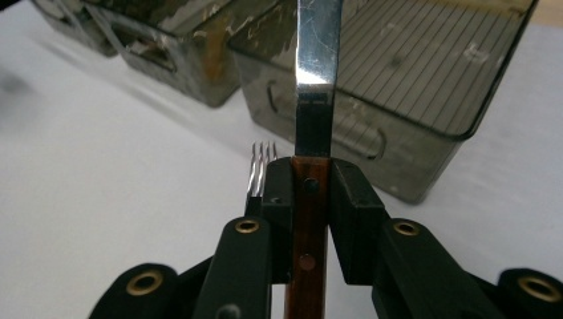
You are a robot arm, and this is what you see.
* **the wooden handle near (306,233) z distance from camera (cm):** 9.0
* **farther target (the surface at (69,142), the surface at (465,118)):** surface at (69,142)
* **the surface at (468,221)-the surface at (371,57) closer to camera:** surface at (468,221)
